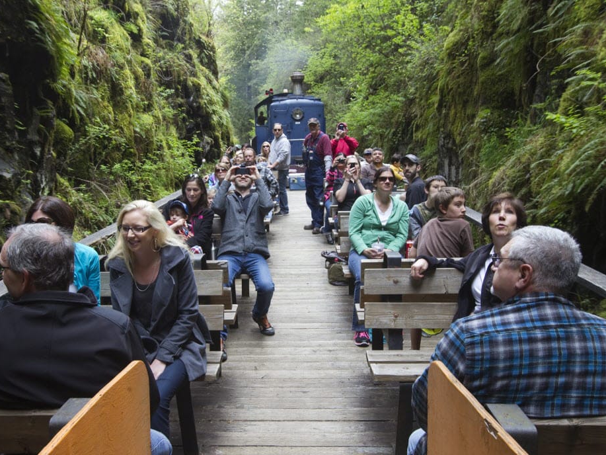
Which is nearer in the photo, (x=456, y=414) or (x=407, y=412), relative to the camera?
(x=456, y=414)

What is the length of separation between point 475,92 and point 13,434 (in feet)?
27.6

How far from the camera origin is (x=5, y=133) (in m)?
5.83

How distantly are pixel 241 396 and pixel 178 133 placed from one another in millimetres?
11480

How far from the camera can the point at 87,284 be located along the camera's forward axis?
3681 mm

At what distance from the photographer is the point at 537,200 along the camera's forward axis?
5.54 m

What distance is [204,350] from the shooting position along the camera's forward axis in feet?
11.4

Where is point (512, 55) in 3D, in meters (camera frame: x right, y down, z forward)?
(2.79, -2.28, 7.55)

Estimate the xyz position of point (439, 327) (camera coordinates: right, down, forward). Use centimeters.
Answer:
(99, 72, 408)

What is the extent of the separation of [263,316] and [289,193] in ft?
40.7

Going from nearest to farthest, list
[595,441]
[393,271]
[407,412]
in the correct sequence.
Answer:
[595,441] → [407,412] → [393,271]

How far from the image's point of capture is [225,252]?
230 inches

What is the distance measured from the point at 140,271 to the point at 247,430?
131cm

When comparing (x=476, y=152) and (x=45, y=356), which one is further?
(x=476, y=152)

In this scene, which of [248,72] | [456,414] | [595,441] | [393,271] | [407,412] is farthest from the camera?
[248,72]

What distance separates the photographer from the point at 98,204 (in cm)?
843

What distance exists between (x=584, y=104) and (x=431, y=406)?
15.8 feet

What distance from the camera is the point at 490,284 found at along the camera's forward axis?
330 centimetres

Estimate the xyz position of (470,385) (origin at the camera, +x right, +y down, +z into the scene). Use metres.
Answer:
(0.59, 0.56, 1.99)

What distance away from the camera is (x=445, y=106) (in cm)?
1066

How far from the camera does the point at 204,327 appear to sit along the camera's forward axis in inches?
139

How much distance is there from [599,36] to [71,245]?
548 cm

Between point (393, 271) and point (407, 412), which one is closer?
point (407, 412)
